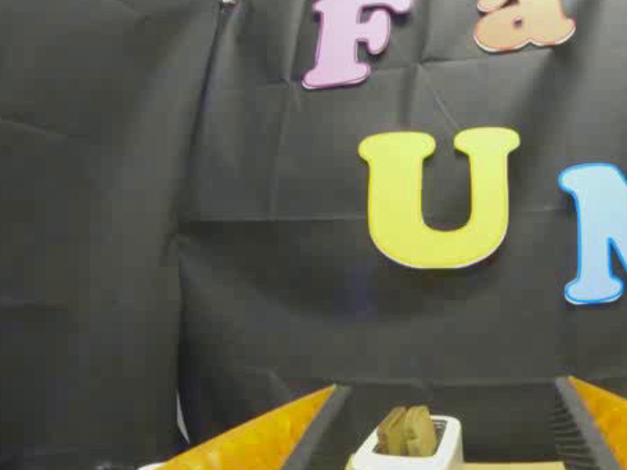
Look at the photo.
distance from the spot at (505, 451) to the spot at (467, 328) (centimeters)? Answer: around 32 cm
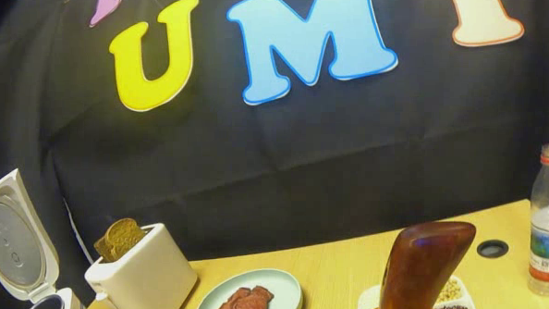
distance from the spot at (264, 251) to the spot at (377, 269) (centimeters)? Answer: around 35 cm
